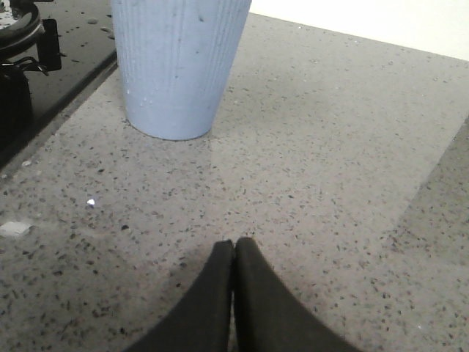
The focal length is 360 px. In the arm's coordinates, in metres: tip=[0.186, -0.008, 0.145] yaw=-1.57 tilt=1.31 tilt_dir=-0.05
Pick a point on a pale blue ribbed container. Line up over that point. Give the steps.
Pale blue ribbed container: pixel (176, 66)
Where the gripper would land: (228, 316)
Gap right in the picture: about -0.033 m
Gap up in the picture: about 0.103 m
Picture right, in the arm's axes = (cos(yaw), sin(yaw)) = (cos(-1.57), sin(-1.57)) = (0.001, -1.000)
Picture up, in the arm's axes = (-sin(yaw), cos(yaw)) = (1.000, 0.001)
Move = gap right * picture right + gap up * picture up = -0.033 * (0.001, -1.000) + 0.103 * (1.000, 0.001) = (0.103, 0.033) m
New position = tip + move = (0.186, -0.008) + (0.103, 0.033) = (0.289, 0.025) m
Distance to move = sqrt(0.103^2 + 0.033^2) = 0.108 m
Lined up before moving (within 0.02 m)? 0.108 >= 0.02, so no
